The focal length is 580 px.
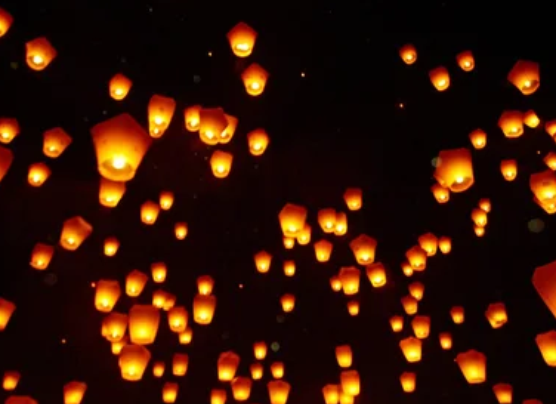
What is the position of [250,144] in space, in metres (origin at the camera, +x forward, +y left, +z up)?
(9.86, 0.47, 0.98)

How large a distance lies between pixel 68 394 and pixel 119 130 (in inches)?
322

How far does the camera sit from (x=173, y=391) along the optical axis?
1337 centimetres

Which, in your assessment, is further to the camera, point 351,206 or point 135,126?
point 351,206

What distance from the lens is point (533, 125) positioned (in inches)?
393

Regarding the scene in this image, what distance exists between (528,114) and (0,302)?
928cm

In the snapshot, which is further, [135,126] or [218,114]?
[218,114]

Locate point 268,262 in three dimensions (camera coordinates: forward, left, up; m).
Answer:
(12.48, 0.21, -1.31)

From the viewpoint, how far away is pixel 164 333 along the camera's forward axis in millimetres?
14979

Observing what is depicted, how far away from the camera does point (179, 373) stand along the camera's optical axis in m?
12.9

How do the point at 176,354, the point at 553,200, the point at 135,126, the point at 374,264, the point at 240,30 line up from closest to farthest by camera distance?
the point at 135,126, the point at 240,30, the point at 553,200, the point at 374,264, the point at 176,354

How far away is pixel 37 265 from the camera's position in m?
10.3

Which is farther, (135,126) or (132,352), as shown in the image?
(132,352)

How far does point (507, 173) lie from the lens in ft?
34.9

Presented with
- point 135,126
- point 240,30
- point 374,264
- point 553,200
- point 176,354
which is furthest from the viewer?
point 176,354

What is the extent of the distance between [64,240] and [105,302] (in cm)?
128

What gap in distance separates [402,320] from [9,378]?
8449 millimetres

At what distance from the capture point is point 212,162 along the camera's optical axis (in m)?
9.40

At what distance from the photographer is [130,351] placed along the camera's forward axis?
953 cm

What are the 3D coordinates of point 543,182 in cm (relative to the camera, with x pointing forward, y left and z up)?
(924, -415, 30)

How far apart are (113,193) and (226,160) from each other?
1871 millimetres

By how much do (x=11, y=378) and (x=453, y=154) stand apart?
9.90 meters

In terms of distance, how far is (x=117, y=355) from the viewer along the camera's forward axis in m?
14.1
